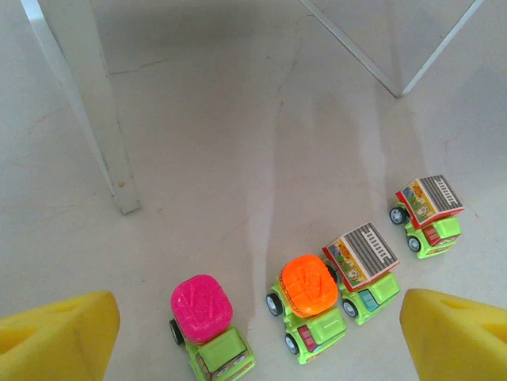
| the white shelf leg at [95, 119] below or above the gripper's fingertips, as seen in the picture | above |
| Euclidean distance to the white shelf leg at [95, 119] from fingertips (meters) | 0.095 |
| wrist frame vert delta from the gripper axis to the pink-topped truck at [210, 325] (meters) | 0.044 down |
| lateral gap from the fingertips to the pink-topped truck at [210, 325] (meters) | 0.022 left |
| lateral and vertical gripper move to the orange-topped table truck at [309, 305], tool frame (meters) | 0.026 right, 0.047 down |
